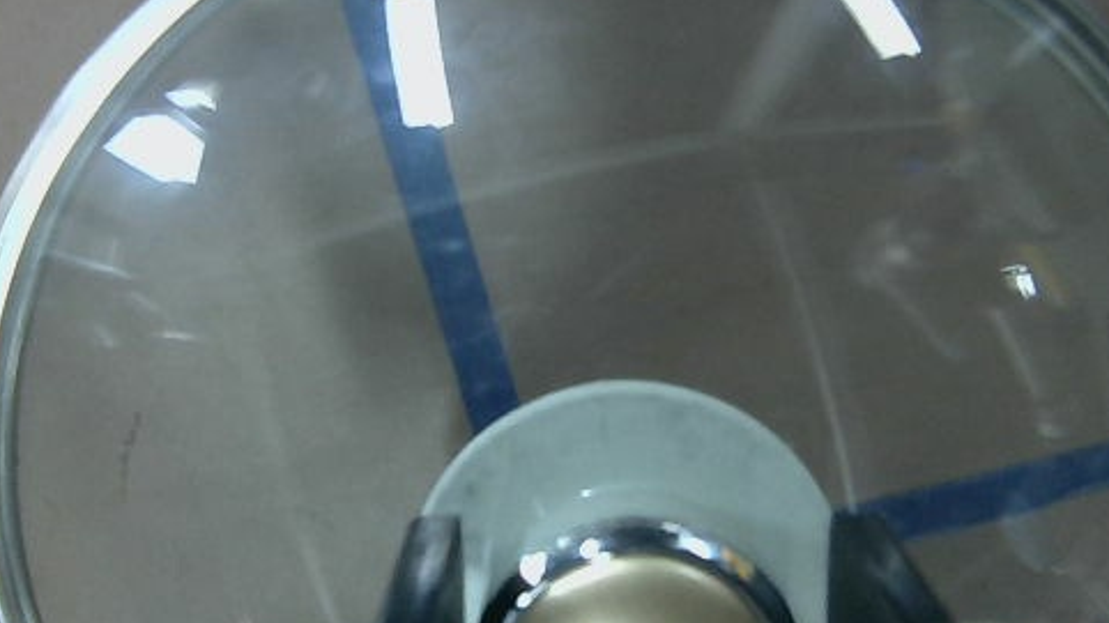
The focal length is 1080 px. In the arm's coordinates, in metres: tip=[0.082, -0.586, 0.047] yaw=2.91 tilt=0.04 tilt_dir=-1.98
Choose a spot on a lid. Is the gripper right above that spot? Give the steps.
Lid: pixel (521, 118)
Where the gripper would land: (650, 576)
Error right in the picture ≈ -0.020 m
Error up in the picture ≈ 0.068 m
Picture right, in the arm's axes = (cos(yaw), sin(yaw)) = (cos(2.91), sin(2.91)) = (-0.973, 0.230)
Picture up, in the arm's axes = (-sin(yaw), cos(yaw)) = (-0.230, -0.973)
Move = error right * picture right + error up * picture up = -0.020 * (-0.973, 0.230) + 0.068 * (-0.230, -0.973) = (0.004, -0.071) m
Target = tip + move = (0.082, -0.586) + (0.004, -0.071) = (0.086, -0.657) m
Length of the move = sqrt(0.004^2 + (-0.071)^2) = 0.071 m
Lined up (within 0.02 m)? 0.071 >= 0.02, so no
